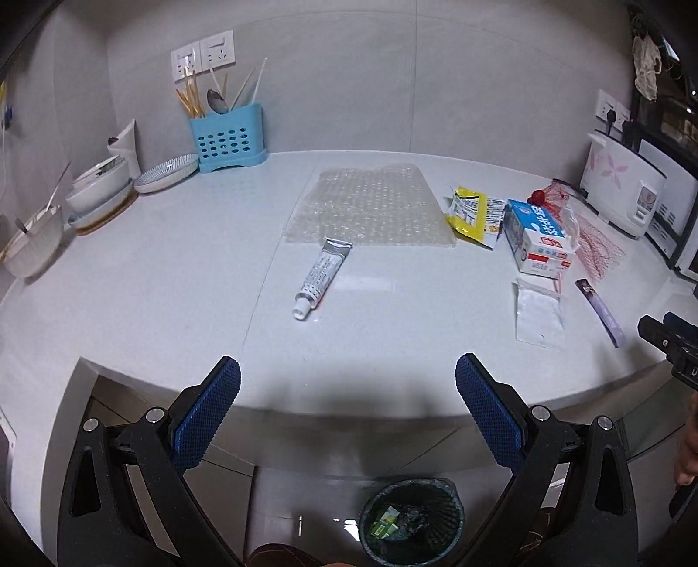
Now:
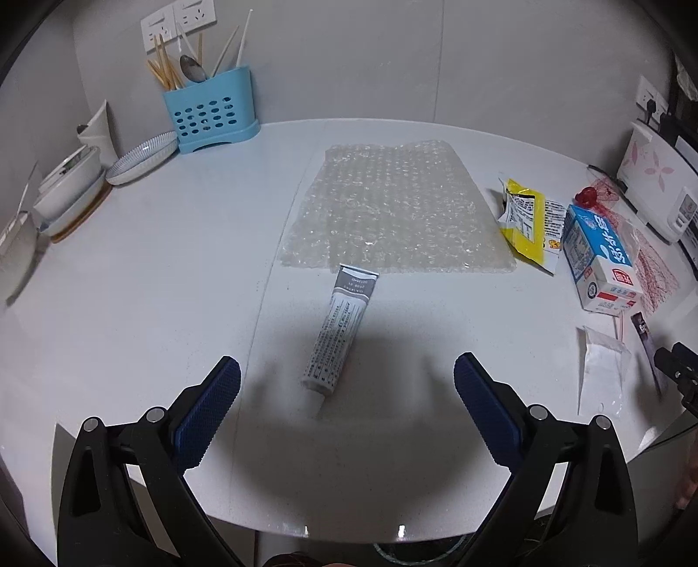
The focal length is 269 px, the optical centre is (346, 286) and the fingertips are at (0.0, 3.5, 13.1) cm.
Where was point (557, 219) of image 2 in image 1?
[497, 211]
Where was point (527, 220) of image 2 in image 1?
[471, 213]
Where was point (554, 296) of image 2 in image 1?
[491, 262]
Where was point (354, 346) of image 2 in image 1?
[332, 281]
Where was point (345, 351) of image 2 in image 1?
[326, 280]
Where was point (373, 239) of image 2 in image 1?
[350, 226]
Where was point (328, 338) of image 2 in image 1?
[315, 273]
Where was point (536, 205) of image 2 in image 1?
[480, 203]
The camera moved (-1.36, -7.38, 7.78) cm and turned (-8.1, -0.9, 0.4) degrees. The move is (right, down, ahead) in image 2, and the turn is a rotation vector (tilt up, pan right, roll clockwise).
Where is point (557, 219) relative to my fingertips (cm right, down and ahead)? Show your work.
Same point in image 1: (497, 211)
Lens distortion: large, but it mostly cancels out here
With the camera's turn undone = (497, 211) rotated by (8.1, 0.9, -0.4) degrees = (510, 166)
Shift in y = 166 - 219 = -53 px
Pixels from centre = 166 - 286 = -120 px
Depth = (focal length × move down - pixels from centre × move ahead) / shift = (269 × (-7.38) - (-120) × 7.78) / (-53) = (-1985.22 - (-933.6)) / (-53) = -1051.62 / (-53) = 19.8 cm
Right of the camera ≈ 20.8 cm
Down from the camera ≈ -6.6 cm
Offset = (right, down, depth) - fingertips = (20.8, -6.6, 19.8) - (0.0, 3.5, 13.1) = (20.8, -10.1, 6.7) cm
Would the fingertips close on that exact spot? no
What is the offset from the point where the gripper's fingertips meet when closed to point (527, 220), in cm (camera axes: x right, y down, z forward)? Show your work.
Same point in image 1: (471, 213)
Lens distortion: large, but it mostly cancels out here
With the camera's turn undone = (471, 213) rotated by (8.1, 0.9, -0.4) degrees = (482, 169)
Shift in y = 169 - 220 = -51 px
Pixels from centre = 169 - 286 = -117 px
Depth = (focal length × move down - pixels from centre × move ahead) / shift = (269 × (-7.38) - (-117) × 7.78) / (-51) = (-1985.22 - (-910.26)) / (-51) = -1074.96 / (-51) = 21.1 cm
Right of the camera ≈ 17.4 cm
Down from the camera ≈ -6.4 cm
Offset = (right, down, depth) - fingertips = (17.4, -6.4, 21.1) - (0.0, 3.5, 13.1) = (17.4, -9.9, 8.0) cm
Would the fingertips close on that exact spot? no
